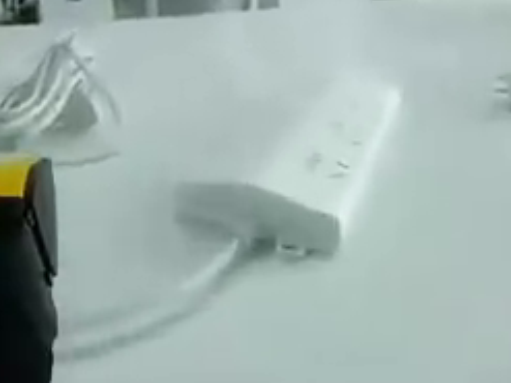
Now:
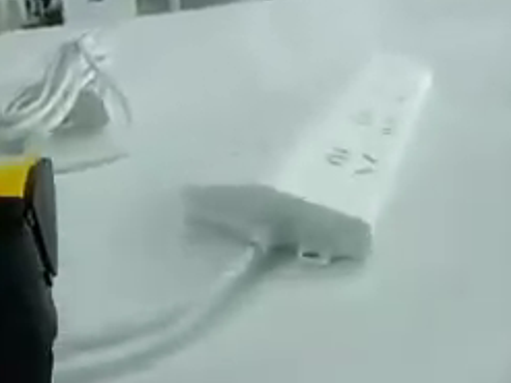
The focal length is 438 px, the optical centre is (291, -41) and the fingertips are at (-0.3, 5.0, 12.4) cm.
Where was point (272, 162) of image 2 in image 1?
[254, 163]
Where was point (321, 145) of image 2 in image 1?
[300, 150]
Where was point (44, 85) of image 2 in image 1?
[35, 85]
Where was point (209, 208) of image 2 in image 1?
[198, 203]
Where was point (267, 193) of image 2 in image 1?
[251, 191]
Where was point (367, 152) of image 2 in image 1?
[340, 158]
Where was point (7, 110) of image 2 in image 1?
out of view
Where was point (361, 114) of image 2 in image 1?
[334, 123]
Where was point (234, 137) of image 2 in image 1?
[216, 141]
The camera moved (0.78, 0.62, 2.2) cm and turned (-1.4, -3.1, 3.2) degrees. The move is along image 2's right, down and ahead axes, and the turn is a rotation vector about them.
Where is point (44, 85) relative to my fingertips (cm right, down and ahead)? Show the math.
Match in image 1: (35, 85)
Lens distortion: too large to triangulate
Depth ≈ 30.2 cm
Right of the camera ≈ -19.9 cm
Down from the camera ≈ 10.2 cm
Offset = (right, down, depth) - fingertips = (-19.9, 10.2, 30.2) - (-0.3, 5.0, 12.4) = (-19.6, 5.2, 17.8) cm
Between the fingers? no
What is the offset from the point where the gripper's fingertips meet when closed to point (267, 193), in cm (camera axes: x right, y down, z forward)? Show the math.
Match in image 1: (251, 191)
Lens distortion: large, but it mostly cancels out here
Corrected for the turn = (251, 191) rotated by (1.4, 3.1, -3.2) degrees = (288, 178)
Shift in x = 288 - 267 = 21 px
Pixels from centre = 288 - 291 = -3 px
Depth = (focal length * move right - pixels from centre * move ahead) / shift = (438 * 0.78 - (-3) * 2.2) / 21 = (341.64 - (-6.6)) / 21 = 348.24 / 21 = 16.6 cm
Right of the camera ≈ -1.0 cm
Down from the camera ≈ 9.9 cm
Offset = (right, down, depth) - fingertips = (-1.0, 9.9, 16.6) - (-0.3, 5.0, 12.4) = (-0.7, 4.9, 4.2) cm
Between the fingers? no
